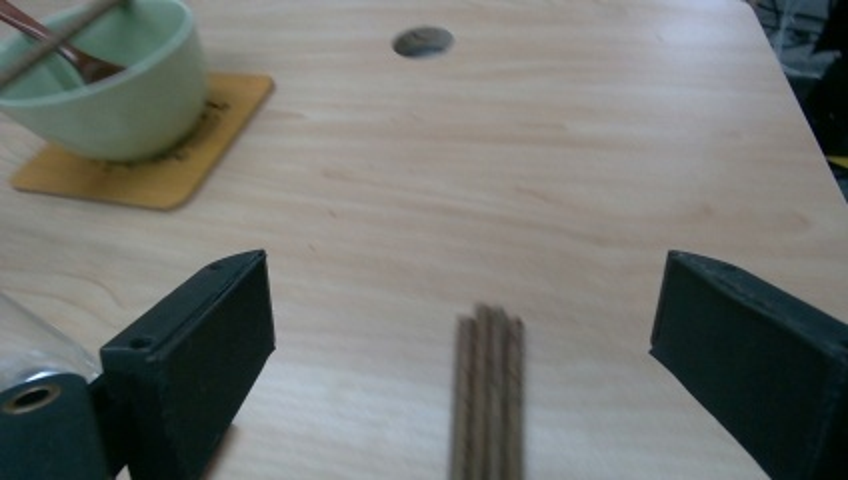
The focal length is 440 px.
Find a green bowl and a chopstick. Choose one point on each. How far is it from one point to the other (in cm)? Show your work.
Green bowl: at (119, 119), depth ≈ 24.0 cm
Chopstick: at (487, 453), depth ≈ 15.8 cm
Offset in the image plane ≈ 24.1 cm
Depth offset = 24.0 − 15.8 = 8.2 cm
Straight-line distance = √(offset in the image plane² + depth offset²) = √(24.1² + 8.2²) = 25.5 cm
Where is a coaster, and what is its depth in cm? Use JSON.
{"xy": [157, 183], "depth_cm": 27.2}
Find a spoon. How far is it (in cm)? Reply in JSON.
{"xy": [95, 69], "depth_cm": 27.8}
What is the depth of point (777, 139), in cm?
24.7
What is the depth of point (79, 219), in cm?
26.4
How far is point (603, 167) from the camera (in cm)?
24.7
